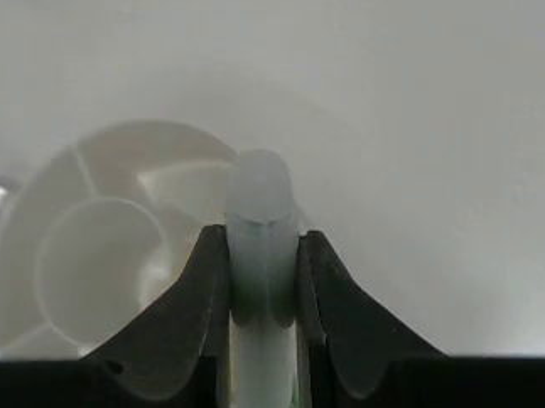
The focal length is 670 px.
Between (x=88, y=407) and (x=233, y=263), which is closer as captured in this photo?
(x=88, y=407)

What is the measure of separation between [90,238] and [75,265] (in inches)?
0.52

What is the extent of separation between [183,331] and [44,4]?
0.428 m

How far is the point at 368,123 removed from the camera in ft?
1.240

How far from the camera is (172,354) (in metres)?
0.083

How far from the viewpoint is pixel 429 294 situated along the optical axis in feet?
1.152

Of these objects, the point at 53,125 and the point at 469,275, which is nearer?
the point at 469,275

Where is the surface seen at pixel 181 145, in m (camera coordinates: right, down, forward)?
(-0.046, -0.029, 0.333)

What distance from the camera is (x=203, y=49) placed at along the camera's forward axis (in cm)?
41.7

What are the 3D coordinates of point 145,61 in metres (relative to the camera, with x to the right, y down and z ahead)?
(-0.082, -0.093, 0.427)

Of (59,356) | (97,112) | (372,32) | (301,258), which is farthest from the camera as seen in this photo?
(97,112)

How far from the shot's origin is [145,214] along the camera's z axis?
27.7 cm

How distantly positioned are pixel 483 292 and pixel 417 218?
51 mm

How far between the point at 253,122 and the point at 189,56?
2.55 inches

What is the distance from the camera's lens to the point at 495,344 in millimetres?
337

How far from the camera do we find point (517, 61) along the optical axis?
36.1 centimetres

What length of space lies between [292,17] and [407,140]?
0.353 feet

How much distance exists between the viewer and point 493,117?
35.9cm

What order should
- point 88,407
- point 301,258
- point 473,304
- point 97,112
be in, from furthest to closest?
point 97,112 > point 473,304 > point 301,258 > point 88,407

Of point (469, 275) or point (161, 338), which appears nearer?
point (161, 338)

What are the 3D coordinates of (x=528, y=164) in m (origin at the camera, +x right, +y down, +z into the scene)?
(0.136, -0.021, 0.349)

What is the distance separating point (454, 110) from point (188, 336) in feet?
1.005

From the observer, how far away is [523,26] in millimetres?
364
